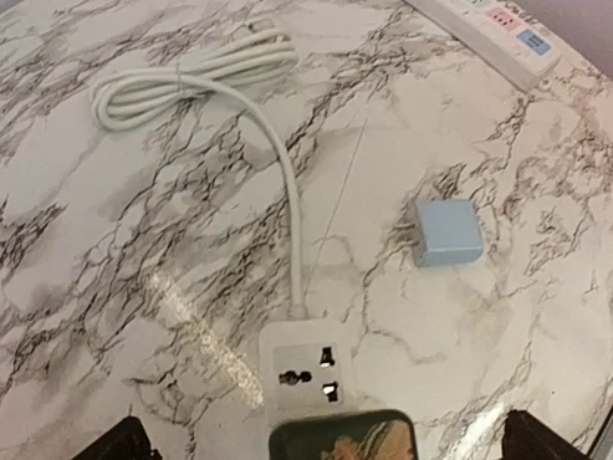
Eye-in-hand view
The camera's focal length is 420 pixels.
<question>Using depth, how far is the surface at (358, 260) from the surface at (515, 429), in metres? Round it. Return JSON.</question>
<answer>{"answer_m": 0.19}</answer>
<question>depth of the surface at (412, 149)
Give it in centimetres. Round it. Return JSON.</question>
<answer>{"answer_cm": 32}</answer>
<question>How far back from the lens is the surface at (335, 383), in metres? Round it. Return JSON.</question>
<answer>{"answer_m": 0.21}</answer>
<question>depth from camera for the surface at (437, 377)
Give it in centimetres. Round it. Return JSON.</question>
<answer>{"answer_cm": 24}</answer>
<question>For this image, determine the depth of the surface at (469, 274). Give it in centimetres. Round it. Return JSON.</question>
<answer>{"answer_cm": 28}</answer>
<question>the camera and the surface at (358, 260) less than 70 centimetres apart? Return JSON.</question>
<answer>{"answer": true}</answer>
